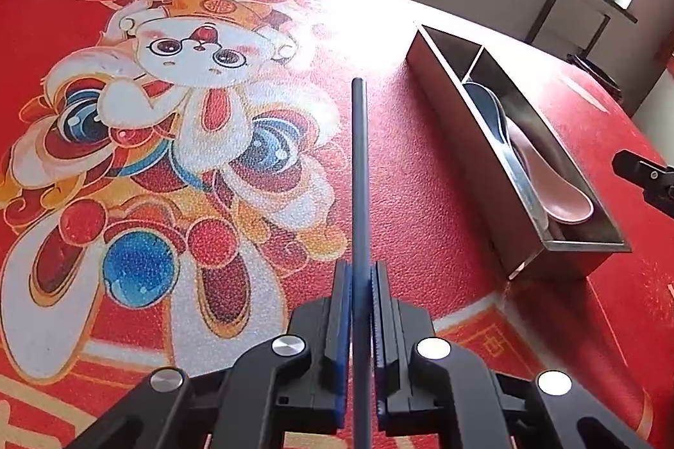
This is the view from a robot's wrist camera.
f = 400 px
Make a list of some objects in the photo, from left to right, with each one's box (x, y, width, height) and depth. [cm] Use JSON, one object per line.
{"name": "blue spoon", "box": [462, 81, 88, 155], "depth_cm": 32.6}
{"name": "pink spoon", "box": [507, 118, 87, 107], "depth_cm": 26.3}
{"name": "black plastic object", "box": [566, 53, 57, 51], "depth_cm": 126.3}

